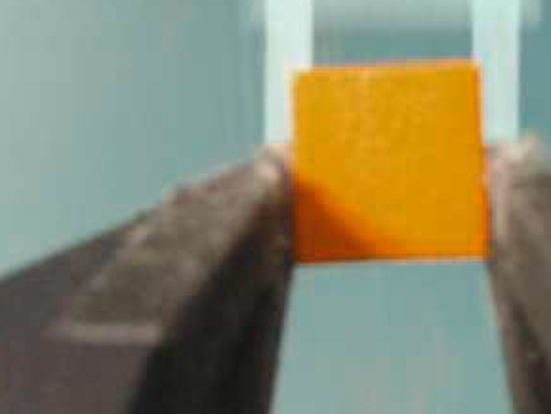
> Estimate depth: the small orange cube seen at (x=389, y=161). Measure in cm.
15.3 cm, roughly.
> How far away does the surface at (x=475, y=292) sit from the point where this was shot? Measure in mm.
It's about 296 mm away.
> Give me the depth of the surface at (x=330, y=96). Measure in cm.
The camera is 15.4 cm from the surface at (x=330, y=96).
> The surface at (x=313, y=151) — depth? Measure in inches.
6.1 in.
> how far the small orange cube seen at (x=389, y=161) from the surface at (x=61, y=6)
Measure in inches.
Looks like 6.8 in.
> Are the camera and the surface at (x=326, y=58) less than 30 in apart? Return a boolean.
True
